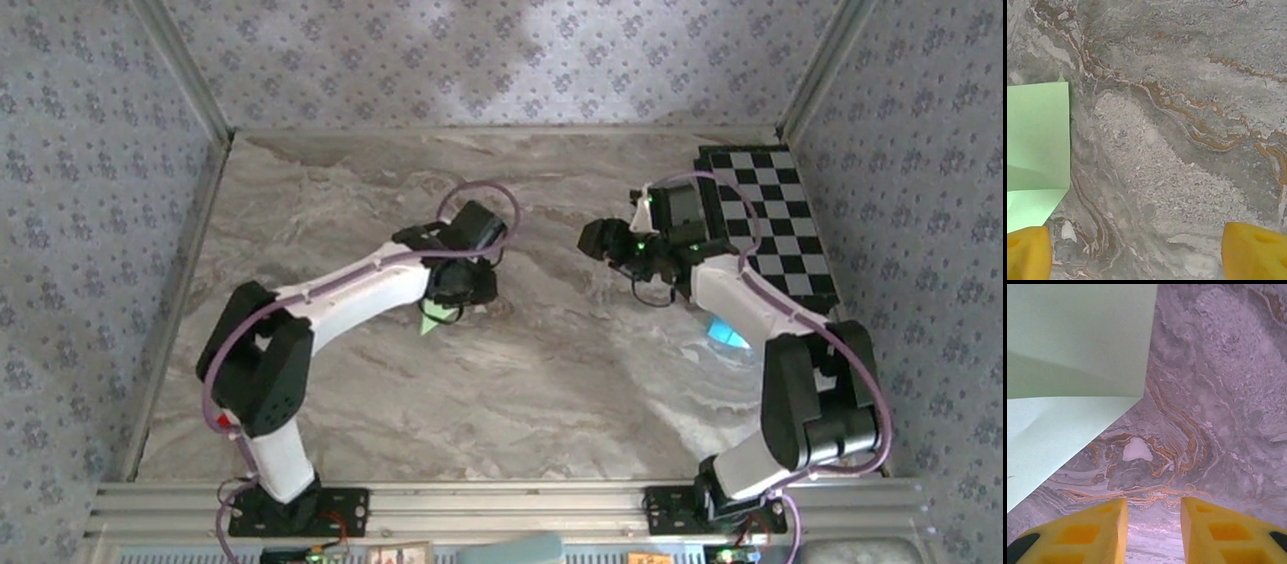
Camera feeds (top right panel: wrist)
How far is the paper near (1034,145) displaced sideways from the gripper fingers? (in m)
0.099 left

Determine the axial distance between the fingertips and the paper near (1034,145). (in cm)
21.5

